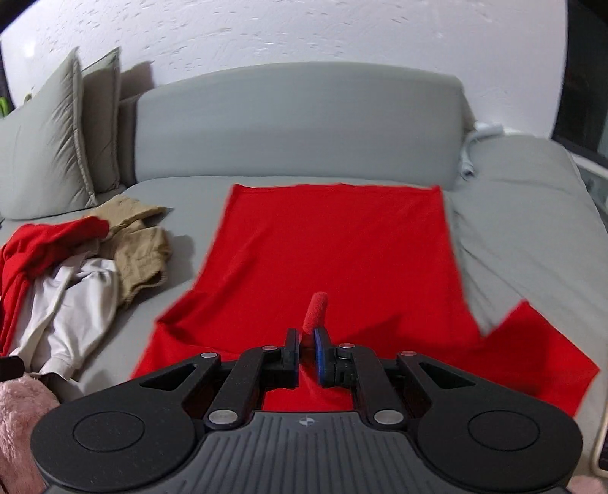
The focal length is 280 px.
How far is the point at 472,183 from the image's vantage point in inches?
18.54

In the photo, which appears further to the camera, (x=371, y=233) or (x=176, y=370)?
(x=371, y=233)

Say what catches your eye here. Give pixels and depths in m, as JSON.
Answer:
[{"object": "grey headboard", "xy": [296, 125], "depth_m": 0.576}, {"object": "red shirt", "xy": [334, 243], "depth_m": 0.406}]

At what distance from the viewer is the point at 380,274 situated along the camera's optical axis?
0.355 meters

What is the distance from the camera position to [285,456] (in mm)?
44

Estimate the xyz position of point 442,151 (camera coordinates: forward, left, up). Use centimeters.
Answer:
(53.3, -30.1, 25.7)

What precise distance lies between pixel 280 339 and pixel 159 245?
22.9 cm

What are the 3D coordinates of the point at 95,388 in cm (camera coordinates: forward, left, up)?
(22.4, 23.4, -13.4)

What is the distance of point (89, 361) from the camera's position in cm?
24.7

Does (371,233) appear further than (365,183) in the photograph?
No

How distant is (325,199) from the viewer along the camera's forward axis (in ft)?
1.621

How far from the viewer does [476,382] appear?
0.064 meters

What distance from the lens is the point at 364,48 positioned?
1.856 ft

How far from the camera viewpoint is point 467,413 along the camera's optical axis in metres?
0.052

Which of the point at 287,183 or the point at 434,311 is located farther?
the point at 287,183

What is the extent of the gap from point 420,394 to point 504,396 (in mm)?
24

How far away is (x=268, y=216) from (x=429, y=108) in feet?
1.405

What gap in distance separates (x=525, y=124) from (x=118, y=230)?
1.074m
